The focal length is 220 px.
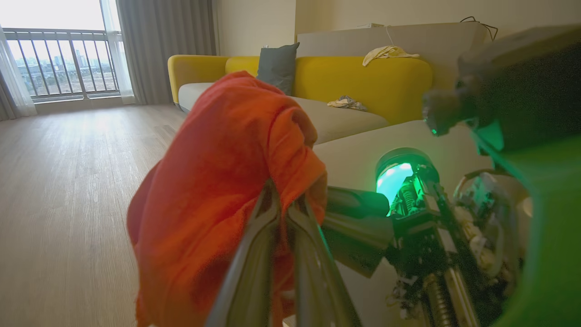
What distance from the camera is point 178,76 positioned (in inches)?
100.82

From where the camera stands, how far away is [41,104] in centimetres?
246.3

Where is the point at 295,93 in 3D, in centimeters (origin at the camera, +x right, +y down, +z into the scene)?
(5.4, -52.8, 186.7)

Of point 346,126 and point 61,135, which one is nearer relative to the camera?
point 346,126

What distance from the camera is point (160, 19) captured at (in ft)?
9.49

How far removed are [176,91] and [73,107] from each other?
133.8 centimetres

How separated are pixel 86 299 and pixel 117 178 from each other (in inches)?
30.64

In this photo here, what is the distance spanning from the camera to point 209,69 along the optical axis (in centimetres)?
268.1

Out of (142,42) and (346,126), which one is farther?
(142,42)

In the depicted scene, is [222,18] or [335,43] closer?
[335,43]

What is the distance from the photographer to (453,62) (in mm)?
1220

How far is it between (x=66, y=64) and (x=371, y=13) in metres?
3.46

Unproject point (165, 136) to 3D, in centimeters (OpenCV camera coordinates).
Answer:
(-103.0, -16.5, 185.4)

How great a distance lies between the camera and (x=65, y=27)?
2.44 metres

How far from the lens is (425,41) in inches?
51.88

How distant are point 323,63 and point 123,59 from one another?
278.6 centimetres

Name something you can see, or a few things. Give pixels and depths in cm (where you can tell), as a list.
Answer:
- yellow sofa [362, 77]: 140.5 cm
- fabric [218, 172]

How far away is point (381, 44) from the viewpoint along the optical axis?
59.95 inches
